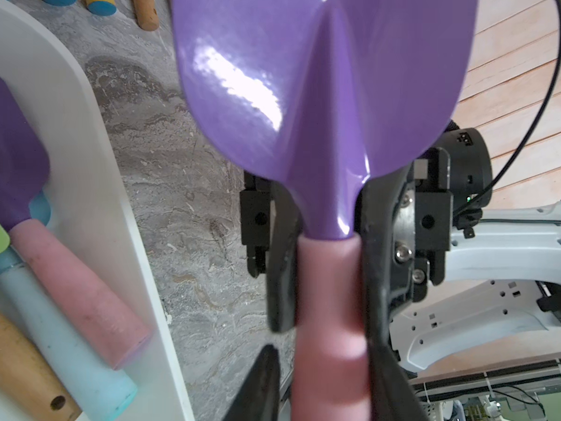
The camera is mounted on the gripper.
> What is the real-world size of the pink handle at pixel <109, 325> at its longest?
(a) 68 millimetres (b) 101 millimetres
b
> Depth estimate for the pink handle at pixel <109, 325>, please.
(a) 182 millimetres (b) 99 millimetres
a
